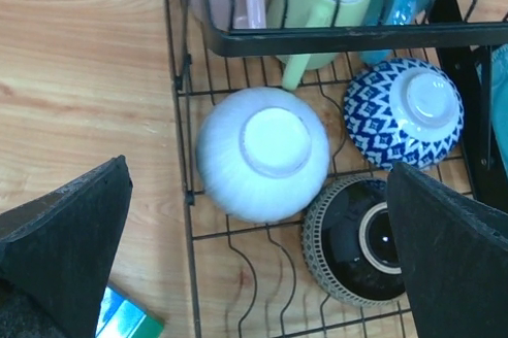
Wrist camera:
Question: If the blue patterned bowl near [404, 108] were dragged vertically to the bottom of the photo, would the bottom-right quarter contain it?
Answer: yes

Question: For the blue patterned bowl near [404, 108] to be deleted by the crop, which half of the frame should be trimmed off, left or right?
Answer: right

